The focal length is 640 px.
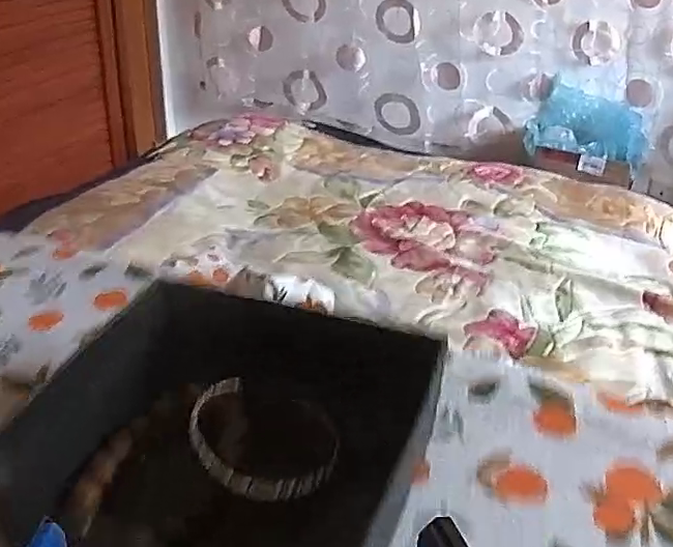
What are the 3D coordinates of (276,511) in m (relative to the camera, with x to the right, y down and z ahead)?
(-0.020, 0.086, 0.219)

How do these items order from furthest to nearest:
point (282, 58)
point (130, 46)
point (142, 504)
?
point (282, 58) > point (130, 46) > point (142, 504)

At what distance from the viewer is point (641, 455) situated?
0.259m

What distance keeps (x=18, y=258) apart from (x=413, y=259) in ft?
2.294

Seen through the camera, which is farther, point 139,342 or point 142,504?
point 139,342

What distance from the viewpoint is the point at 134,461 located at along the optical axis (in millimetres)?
235

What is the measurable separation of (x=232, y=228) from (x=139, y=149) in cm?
48.1

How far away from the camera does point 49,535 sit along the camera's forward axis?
0.099 m

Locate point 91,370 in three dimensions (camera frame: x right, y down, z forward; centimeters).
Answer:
(-9.3, 3.6, 22.9)

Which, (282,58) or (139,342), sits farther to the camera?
(282,58)

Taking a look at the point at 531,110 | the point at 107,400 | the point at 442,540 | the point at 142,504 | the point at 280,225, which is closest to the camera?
the point at 442,540

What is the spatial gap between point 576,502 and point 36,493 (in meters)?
0.210

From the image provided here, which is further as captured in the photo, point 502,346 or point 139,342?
point 502,346

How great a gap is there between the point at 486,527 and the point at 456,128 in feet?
6.386

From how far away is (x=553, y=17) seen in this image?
5.881 feet

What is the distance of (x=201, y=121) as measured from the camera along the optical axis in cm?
234.1

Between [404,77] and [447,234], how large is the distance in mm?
1078

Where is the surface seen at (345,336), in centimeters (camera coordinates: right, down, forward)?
(0.3, 2.4, 24.5)

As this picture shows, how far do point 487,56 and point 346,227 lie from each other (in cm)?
111.1

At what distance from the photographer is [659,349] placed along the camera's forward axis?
32.50 inches

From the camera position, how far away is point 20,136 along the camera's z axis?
3.505ft

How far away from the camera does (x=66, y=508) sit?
0.209m

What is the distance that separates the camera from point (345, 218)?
3.811ft
